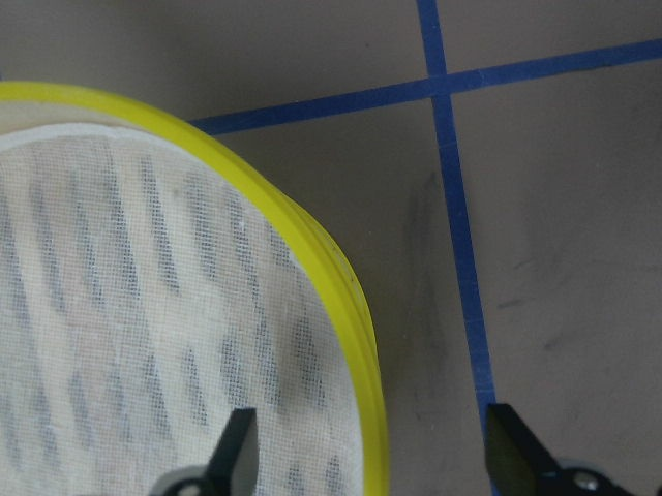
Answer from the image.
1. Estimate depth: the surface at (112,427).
Somewhere near 0.175 m.
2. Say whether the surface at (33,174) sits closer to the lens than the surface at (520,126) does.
Yes.
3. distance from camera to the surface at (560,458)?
Somewhere near 0.249 m.
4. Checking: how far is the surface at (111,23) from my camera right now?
I'd estimate 0.260 m.
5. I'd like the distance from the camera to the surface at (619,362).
Its depth is about 0.247 m.
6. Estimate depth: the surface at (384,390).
It's about 0.254 m away.
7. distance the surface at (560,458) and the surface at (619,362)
It's about 0.059 m.
